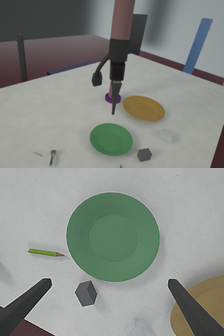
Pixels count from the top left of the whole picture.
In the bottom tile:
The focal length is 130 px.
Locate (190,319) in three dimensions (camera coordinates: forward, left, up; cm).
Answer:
(6.3, -4.0, -3.4)

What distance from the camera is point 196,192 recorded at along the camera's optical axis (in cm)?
20.2

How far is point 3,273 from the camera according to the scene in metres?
0.313

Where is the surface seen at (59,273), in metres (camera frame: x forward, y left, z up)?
(0.296, 0.115, -0.047)

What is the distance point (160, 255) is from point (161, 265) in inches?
0.86

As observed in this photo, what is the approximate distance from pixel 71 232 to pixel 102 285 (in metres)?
0.138

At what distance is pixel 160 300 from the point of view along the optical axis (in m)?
0.296

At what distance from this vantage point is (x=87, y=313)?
33.6 centimetres

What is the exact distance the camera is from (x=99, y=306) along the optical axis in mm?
322

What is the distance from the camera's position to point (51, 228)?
0.257 m

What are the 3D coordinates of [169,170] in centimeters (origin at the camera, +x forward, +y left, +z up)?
(19.5, -9.3, 13.0)

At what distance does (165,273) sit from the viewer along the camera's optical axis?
0.877 ft

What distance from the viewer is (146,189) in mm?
210

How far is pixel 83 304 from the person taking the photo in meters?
0.283
